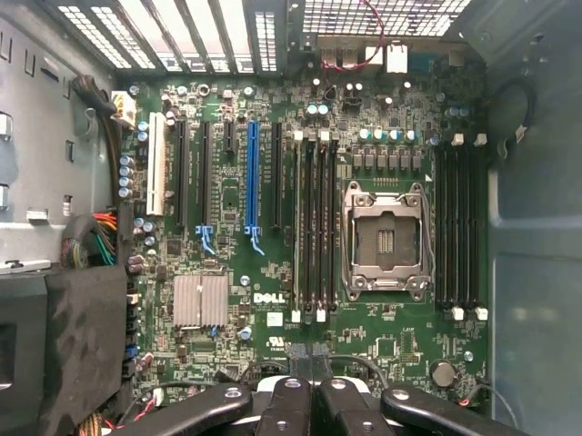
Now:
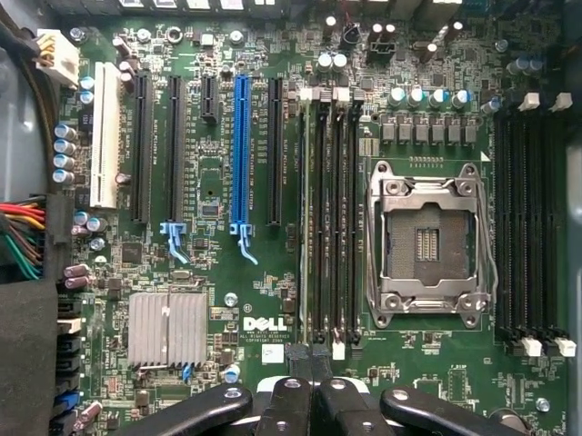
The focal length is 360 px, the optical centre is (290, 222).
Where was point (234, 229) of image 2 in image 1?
[247, 230]
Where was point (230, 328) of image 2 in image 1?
[244, 301]
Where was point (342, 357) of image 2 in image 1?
[323, 319]
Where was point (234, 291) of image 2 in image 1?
[247, 274]
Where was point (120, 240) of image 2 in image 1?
[165, 238]
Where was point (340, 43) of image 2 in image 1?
[323, 97]
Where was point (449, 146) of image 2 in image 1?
[402, 170]
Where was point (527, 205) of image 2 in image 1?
[459, 213]
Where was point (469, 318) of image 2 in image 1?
[416, 294]
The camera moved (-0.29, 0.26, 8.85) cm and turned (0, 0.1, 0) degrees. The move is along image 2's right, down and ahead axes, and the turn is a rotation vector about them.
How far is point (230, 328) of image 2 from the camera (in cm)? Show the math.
Match in image 1: (244, 301)
Lens distortion: small
Without the rotation = (244, 301) rotated by (0, -0.1, 0) degrees = (243, 301)
Disparity in y = 301 - 328 = -27 px
Pixels from centre = 301 - 222 = 79 px
Depth = (focal length × move down - pixels from centre × move ahead) / disparity = (360 × 0.26 - 79 × 8.85) / (-27) = (93.6 - 699.15) / (-27) = -605.55 / (-27) = 22.4 cm
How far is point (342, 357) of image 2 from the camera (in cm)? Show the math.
Match in image 1: (323, 319)
Lens distortion: small
Without the rotation = (323, 319) rotated by (0, -0.1, 0) degrees = (322, 319)
Disparity in y = 319 - 357 = -38 px
Pixels from centre = 319 - 222 = 97 px
Depth = (focal length × move down - pixels from centre × move ahead) / disparity = (360 × 0.26 - 97 × 8.85) / (-38) = (93.6 - 858.45) / (-38) = -764.85 / (-38) = 20.1 cm
